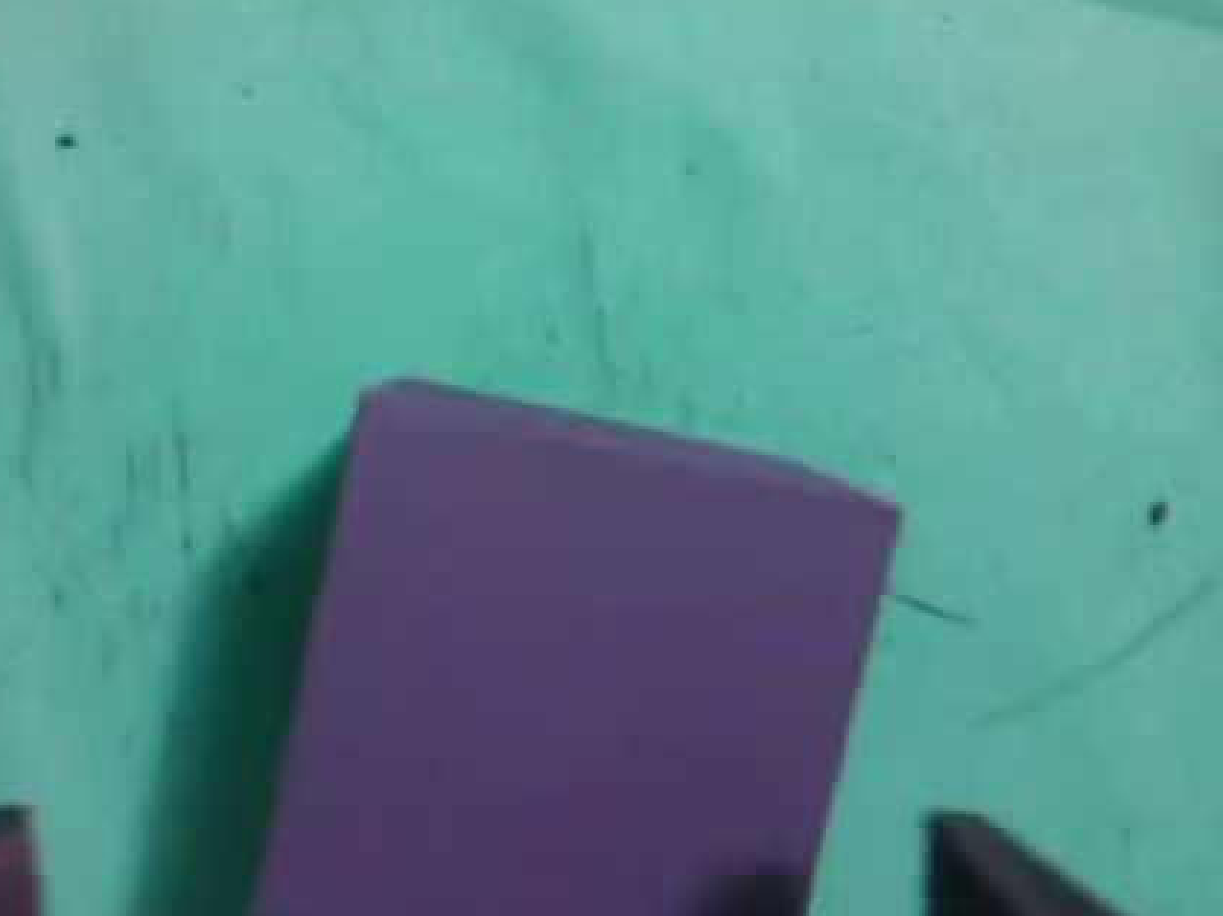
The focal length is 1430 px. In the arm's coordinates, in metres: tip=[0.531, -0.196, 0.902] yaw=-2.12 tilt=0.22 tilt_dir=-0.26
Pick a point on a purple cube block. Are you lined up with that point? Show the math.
Purple cube block: pixel (588, 649)
Spot straight below the gripper: (478, 707)
Gap right in the image ≈ 0.012 m
Gap up in the image ≈ 0.006 m
Image right, in the arm's axes = (cos(yaw), sin(yaw)) = (cos(-2.12), sin(-2.12)) = (-0.522, -0.853)
Image up, in the arm's axes = (-sin(yaw), cos(yaw)) = (0.853, -0.522)
Move = gap right × image right + gap up × image up = 0.012 × (-0.522, -0.853) + 0.006 × (0.853, -0.522) = (-0.001, -0.013) m
Target = tip + move = (0.531, -0.196) + (-0.001, -0.013) = (0.530, -0.209) m
Distance to move = √((-0.001)² + (-0.013)²) = 0.013 m
Lined up (within 0.02 m)? 0.013 < 0.02, so yes
